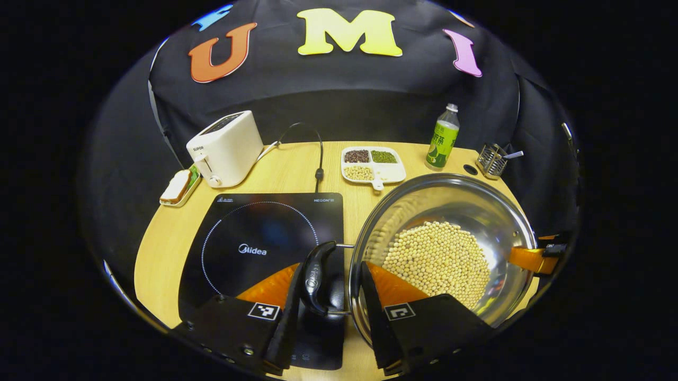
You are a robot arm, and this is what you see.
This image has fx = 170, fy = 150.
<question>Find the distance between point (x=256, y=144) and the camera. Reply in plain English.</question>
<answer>I'd estimate 45cm.</answer>
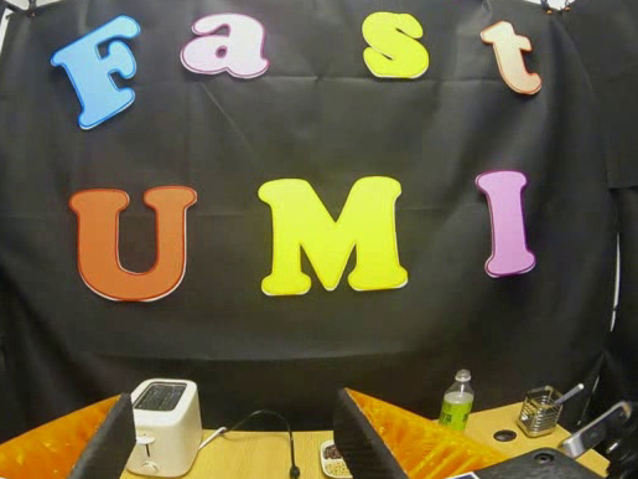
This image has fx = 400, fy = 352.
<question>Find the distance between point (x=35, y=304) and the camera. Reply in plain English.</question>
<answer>I'd estimate 75cm.</answer>
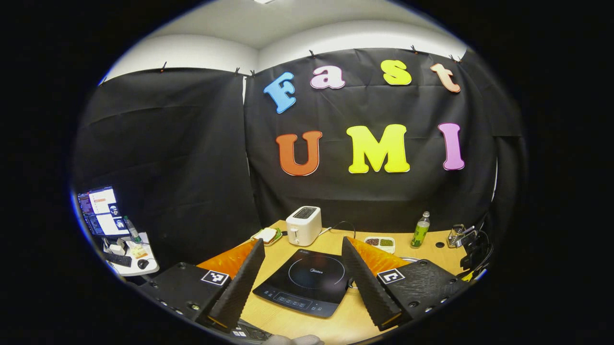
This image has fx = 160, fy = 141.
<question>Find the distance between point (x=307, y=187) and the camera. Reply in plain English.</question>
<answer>I'd estimate 92cm.</answer>
